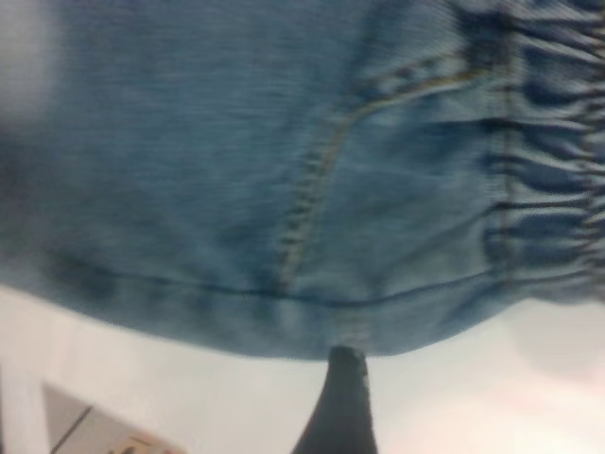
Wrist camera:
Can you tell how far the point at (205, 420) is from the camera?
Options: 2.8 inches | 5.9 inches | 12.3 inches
12.3 inches
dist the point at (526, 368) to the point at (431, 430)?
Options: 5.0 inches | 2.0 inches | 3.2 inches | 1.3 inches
2.0 inches
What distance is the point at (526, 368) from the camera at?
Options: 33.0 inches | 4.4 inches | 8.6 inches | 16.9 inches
8.6 inches
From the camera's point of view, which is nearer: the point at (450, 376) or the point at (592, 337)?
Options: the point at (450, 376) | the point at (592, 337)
the point at (592, 337)
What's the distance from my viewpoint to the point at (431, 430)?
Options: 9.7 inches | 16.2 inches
9.7 inches
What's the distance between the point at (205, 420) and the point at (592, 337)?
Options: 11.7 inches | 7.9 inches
7.9 inches
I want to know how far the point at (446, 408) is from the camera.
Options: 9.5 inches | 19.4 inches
9.5 inches
